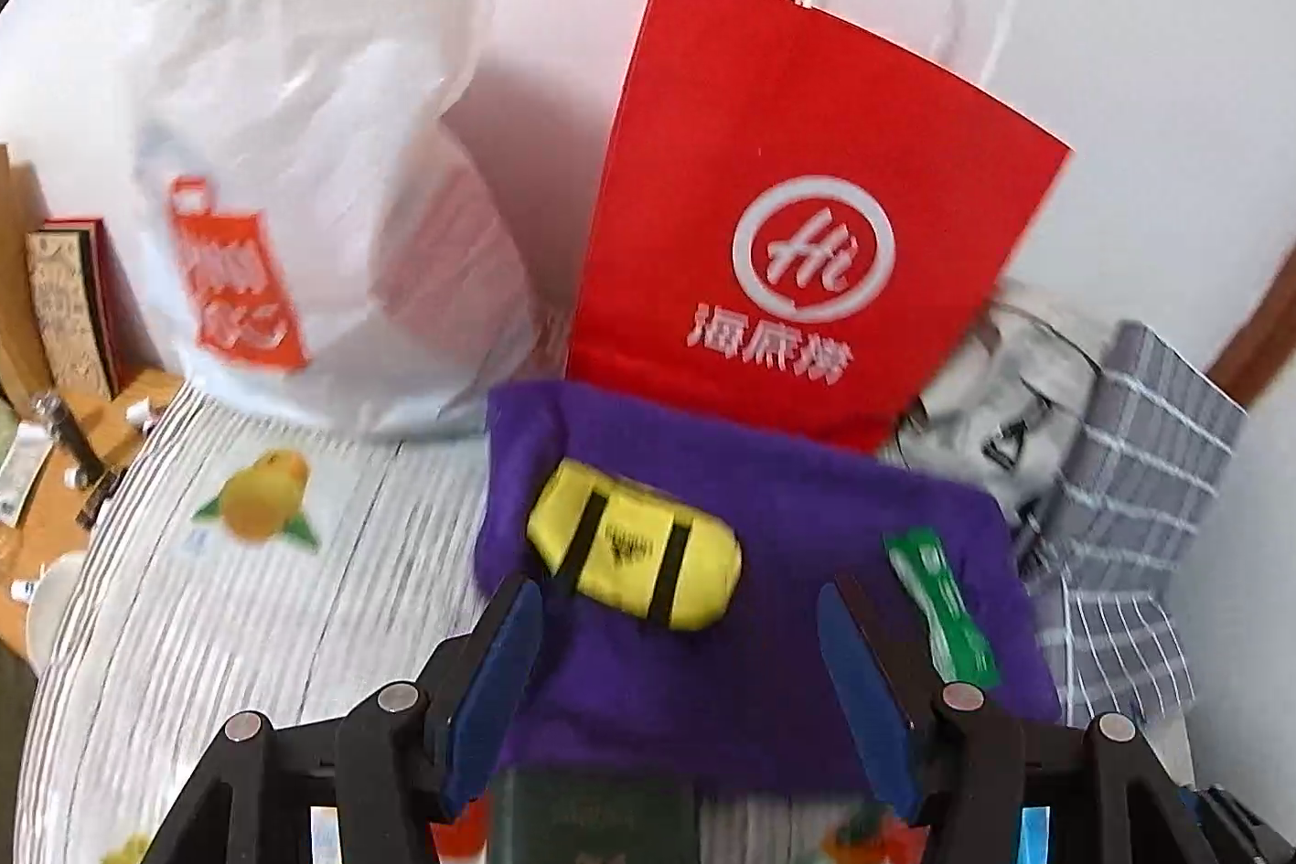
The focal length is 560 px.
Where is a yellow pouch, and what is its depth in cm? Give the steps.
Pixel: (640, 552)
Edge pixels: (534, 507), (732, 591)
Size in pixels = sqrt((732 - 534)**2 + (591 - 507)**2) = 215 px
Actual size ~ 10.6 cm
Depth = focal length * actual size / size in pixels = 560 * 10.6 / 215 = 27.6 cm
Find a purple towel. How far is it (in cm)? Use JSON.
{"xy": [732, 705], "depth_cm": 26.5}
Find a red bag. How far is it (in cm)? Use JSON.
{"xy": [813, 206], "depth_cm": 25.3}
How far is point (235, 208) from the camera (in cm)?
15.2
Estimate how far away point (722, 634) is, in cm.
29.1
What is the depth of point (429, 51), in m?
0.15
